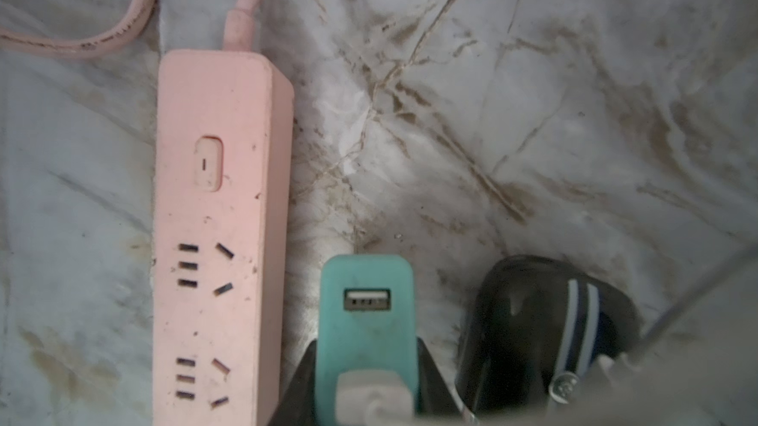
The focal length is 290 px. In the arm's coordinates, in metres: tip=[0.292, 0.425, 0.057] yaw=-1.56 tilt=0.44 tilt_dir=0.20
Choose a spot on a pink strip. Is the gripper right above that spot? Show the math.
Pink strip: at (224, 247)
Going straight down, the gripper lands at: (367, 354)
Error right in the image ≈ -0.054 m
Error up in the image ≈ 0.031 m
Image right, in the arm's axes = (cos(yaw), sin(yaw)) = (cos(-1.56), sin(-1.56)) = (0.011, -1.000)
Image up, in the arm's axes = (-sin(yaw), cos(yaw)) = (1.000, 0.011)
Move = error right × image right + error up × image up = -0.054 × (0.011, -1.000) + 0.031 × (1.000, 0.011) = (0.030, 0.054) m
New position = tip + move = (0.292, 0.425) + (0.030, 0.054) = (0.322, 0.479) m
Distance to move = √(0.030² + 0.054²) = 0.062 m
Lined up (within 0.02 m)? 0.062 ≥ 0.02, so no
